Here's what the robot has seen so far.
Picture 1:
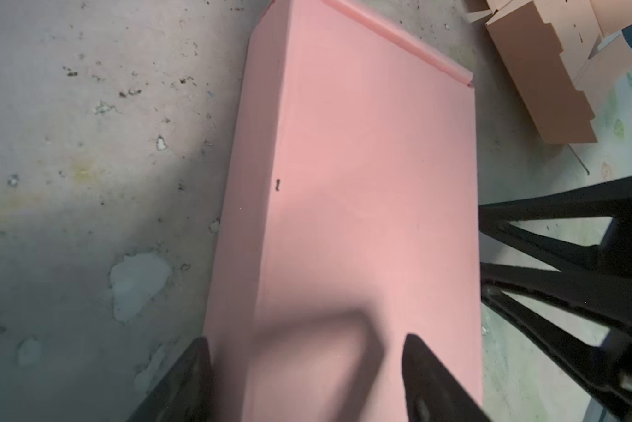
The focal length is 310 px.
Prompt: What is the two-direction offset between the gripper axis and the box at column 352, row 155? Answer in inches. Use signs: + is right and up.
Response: (0.7, 1.7)

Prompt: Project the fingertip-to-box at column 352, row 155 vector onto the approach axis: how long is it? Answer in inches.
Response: 1.4

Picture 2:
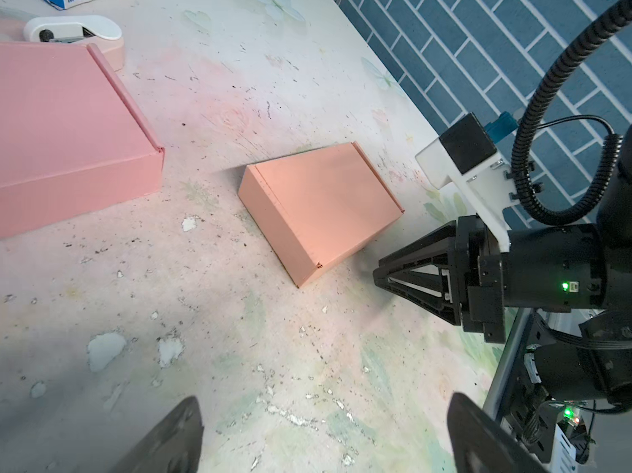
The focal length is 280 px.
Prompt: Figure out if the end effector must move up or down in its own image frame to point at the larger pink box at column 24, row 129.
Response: up

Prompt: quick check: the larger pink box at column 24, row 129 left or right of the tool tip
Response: left

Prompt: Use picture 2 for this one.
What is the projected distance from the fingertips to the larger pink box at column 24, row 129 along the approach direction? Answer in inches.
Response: 4.8

